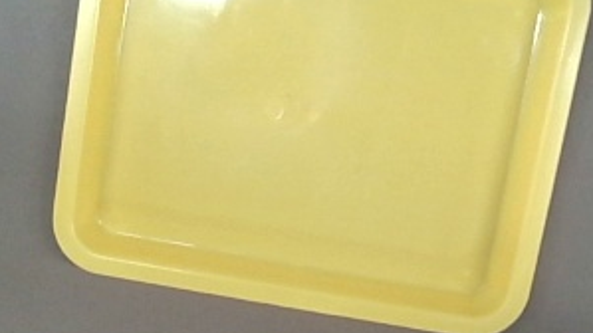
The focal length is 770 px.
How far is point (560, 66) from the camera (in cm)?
50.9
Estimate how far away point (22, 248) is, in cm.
56.6
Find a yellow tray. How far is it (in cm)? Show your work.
Pixel: (320, 100)
Endpoints: (72, 69), (559, 151)
Apparent span = sqrt((559 - 72)^2 + (151 - 69)^2) = 494 px
Real span ≈ 33.4 cm
Depth = focal length * real span / apparent span = 770 * 33.4 / 494 = 52.1 cm
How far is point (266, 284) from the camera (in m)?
0.539
